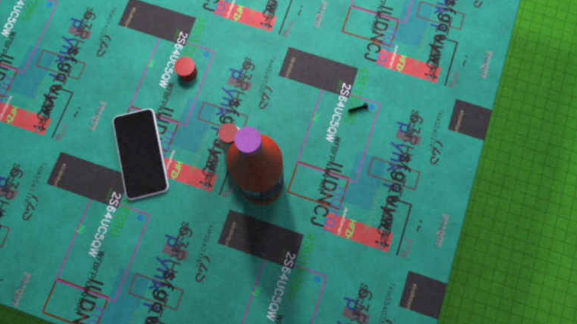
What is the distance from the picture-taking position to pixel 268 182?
0.658 meters

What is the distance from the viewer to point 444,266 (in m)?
0.823

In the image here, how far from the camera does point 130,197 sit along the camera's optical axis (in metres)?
0.837

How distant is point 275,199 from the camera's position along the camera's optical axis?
839 millimetres

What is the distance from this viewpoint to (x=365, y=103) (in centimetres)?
87.0

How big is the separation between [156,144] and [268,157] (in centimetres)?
30.4

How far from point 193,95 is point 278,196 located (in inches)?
9.38

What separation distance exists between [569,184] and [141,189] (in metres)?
1.366

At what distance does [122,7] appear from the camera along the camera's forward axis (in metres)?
0.918

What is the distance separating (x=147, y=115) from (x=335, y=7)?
0.396 metres

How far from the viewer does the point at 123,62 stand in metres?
0.896

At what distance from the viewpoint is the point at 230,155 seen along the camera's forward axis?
25.68 inches

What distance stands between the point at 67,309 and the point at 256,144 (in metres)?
0.485

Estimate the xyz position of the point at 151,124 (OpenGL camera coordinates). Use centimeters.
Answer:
(-23.9, 6.6, -86.3)

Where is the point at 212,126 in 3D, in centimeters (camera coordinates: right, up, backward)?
(-13.4, 6.2, -87.1)

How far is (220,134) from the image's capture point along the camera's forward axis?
743 millimetres

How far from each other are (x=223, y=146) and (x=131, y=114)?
20.8 cm

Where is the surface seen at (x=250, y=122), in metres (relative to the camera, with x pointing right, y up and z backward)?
(-0.068, 0.069, -0.872)
